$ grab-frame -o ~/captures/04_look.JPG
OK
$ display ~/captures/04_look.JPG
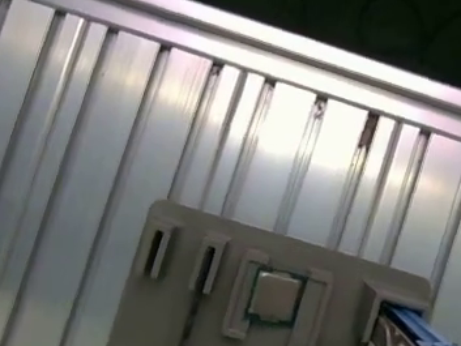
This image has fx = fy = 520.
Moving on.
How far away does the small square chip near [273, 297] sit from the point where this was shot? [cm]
About 35.5 cm

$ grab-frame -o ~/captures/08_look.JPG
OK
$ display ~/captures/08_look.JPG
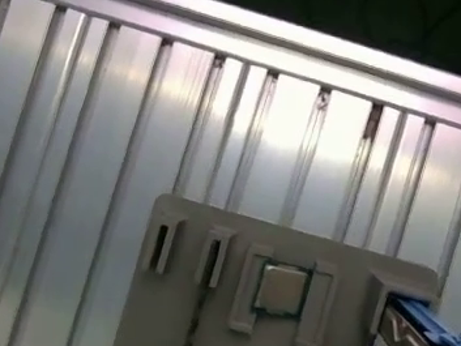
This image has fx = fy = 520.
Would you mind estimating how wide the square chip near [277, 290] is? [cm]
About 3.2 cm

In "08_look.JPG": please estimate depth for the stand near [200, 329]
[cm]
About 36.1 cm

